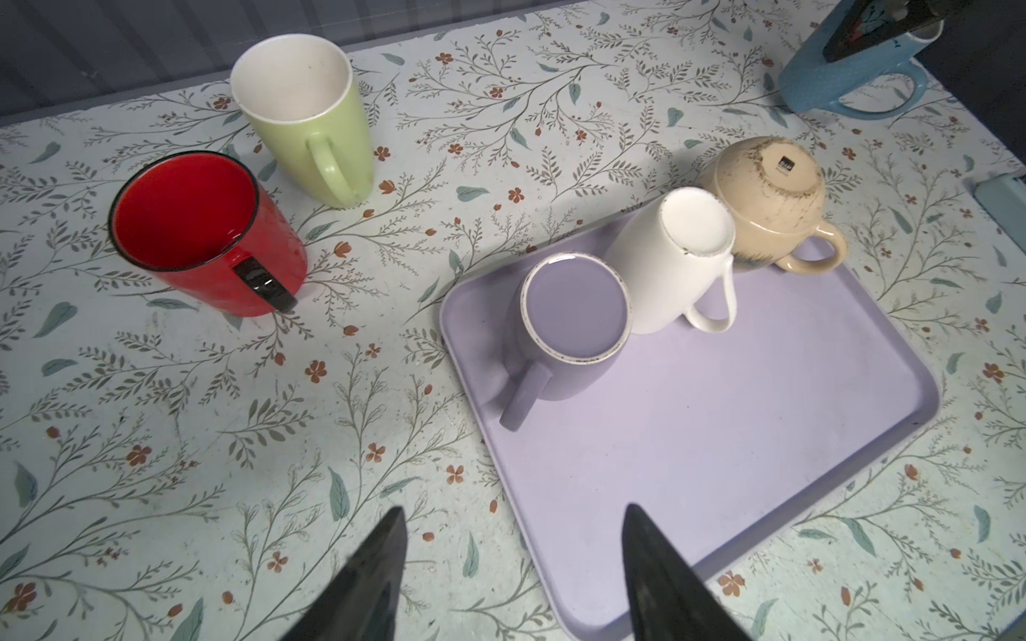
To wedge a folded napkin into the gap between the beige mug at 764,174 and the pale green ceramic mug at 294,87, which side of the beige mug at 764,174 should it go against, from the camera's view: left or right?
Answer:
Left.
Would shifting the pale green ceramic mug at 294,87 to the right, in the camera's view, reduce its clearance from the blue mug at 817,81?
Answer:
Yes.
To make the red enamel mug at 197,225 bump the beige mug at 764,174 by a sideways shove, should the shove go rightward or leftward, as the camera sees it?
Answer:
Rightward.
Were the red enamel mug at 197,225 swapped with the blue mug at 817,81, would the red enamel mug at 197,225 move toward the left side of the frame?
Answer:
No.
